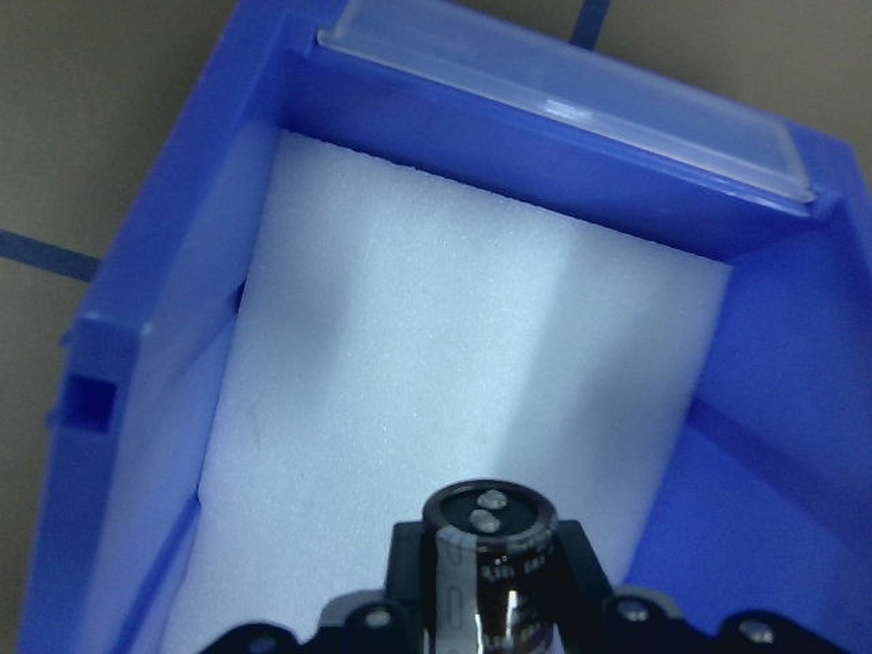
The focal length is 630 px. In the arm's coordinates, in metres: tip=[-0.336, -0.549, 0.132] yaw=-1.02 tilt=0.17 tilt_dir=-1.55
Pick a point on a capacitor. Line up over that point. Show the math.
Capacitor: pixel (488, 527)
Going straight down, the gripper lands at: (434, 429)
Error right in the image ≈ -0.004 m
Error up in the image ≈ 0.019 m (measured in the arm's xy plane; from this camera angle, the point appears below the landing spot)
Image right, in the arm's axes = (cos(yaw), sin(yaw)) = (cos(-1.02), sin(-1.02)) = (0.523, -0.852)
Image up, in the arm's axes = (-sin(yaw), cos(yaw)) = (0.852, 0.523)
Move = error right × image right + error up × image up = -0.004 × (0.523, -0.852) + 0.019 × (0.852, 0.523) = (0.014, 0.013) m
New position = tip + move = (-0.336, -0.549) + (0.014, 0.013) = (-0.322, -0.536) m
Distance to move = √(0.014² + 0.013²) = 0.019 m
Already lined up (within 0.02 m)? 0.019 < 0.02, so yes
